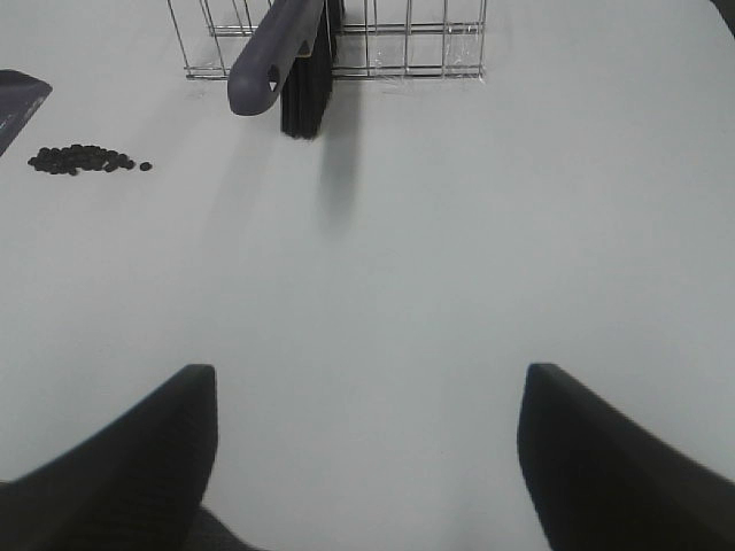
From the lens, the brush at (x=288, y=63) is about 0.387 metres away.
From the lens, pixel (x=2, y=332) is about 0.407 metres away.
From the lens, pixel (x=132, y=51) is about 0.620 metres away.
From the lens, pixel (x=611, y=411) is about 0.097 metres away.
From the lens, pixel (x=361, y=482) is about 0.331 metres away.
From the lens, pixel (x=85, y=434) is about 0.358 metres away.
